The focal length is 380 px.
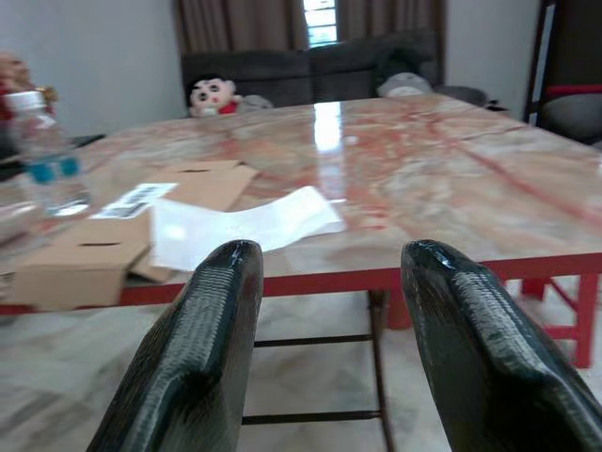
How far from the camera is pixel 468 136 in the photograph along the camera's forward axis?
23.53 inches

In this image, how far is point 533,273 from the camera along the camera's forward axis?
0.918ft

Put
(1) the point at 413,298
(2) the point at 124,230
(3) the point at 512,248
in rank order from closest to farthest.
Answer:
1. (1) the point at 413,298
2. (3) the point at 512,248
3. (2) the point at 124,230

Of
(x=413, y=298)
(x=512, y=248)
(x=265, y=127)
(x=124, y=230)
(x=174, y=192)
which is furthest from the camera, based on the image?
(x=265, y=127)

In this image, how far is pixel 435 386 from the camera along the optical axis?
7.6cm

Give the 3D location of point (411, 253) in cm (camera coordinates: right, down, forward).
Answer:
(2.7, 0.7, 9.4)

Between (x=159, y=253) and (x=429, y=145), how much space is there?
0.423 meters

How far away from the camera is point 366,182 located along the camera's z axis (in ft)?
1.480

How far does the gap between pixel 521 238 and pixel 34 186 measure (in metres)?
0.503

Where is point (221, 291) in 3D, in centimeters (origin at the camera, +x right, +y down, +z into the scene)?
(-1.4, 1.2, 6.7)

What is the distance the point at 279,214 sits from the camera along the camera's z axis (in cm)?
38.4

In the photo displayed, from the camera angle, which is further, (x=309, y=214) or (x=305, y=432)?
(x=305, y=432)

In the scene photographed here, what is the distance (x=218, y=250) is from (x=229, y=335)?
0.090 feet

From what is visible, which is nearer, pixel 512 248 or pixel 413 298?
pixel 413 298

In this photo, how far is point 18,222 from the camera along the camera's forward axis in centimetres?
40.7

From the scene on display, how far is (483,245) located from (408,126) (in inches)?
17.81

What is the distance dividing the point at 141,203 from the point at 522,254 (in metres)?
0.374

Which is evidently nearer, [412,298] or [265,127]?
[412,298]

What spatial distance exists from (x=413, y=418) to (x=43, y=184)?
931mm

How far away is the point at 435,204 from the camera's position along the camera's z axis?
1.233 ft

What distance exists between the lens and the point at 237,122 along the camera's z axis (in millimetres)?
926

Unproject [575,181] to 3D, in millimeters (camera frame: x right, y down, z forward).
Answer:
(287, -45, 397)

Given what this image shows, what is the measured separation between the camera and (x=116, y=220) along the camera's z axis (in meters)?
0.386
